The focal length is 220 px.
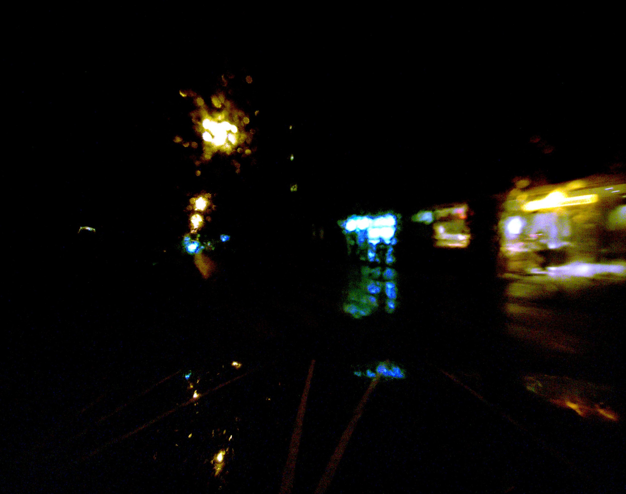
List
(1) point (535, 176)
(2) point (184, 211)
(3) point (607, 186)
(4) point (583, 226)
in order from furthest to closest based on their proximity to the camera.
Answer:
(4) point (583, 226) → (2) point (184, 211) → (1) point (535, 176) → (3) point (607, 186)

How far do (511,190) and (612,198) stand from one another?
839cm

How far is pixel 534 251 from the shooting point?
25.7 feet

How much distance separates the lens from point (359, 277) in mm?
10107

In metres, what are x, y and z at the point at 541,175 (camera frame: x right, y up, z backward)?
(7.44, 2.42, -7.20)

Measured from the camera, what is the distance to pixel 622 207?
6.11 m

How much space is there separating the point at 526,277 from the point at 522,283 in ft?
1.85

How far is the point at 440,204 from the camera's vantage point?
882 cm

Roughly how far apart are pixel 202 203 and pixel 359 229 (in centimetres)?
3236

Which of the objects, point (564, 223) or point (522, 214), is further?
point (564, 223)

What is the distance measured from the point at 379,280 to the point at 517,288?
14.4ft

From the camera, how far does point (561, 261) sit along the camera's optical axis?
1027 cm

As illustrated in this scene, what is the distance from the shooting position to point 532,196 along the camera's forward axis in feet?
22.8

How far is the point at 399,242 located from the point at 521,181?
5.48 meters

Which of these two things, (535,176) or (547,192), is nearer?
(547,192)

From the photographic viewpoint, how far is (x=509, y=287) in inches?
286

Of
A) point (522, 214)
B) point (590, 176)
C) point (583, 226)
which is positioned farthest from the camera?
point (583, 226)

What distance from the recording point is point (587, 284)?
22.1ft

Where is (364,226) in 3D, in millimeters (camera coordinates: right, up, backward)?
(3147, 1464, -13877)

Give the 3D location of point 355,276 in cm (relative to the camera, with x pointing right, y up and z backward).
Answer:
(205, -132, -1094)

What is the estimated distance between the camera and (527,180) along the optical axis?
7532 mm

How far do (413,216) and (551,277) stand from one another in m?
5.65

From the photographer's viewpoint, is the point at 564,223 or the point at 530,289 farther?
the point at 564,223
